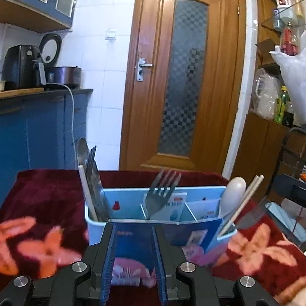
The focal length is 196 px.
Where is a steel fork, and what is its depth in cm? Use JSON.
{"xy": [160, 191], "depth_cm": 20.2}
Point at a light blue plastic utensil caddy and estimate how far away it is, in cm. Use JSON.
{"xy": [95, 228], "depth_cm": 17.8}
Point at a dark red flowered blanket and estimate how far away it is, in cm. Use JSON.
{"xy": [35, 212], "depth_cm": 32.7}
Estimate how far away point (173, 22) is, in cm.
107.2
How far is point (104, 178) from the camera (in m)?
0.48
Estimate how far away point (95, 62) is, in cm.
129.1
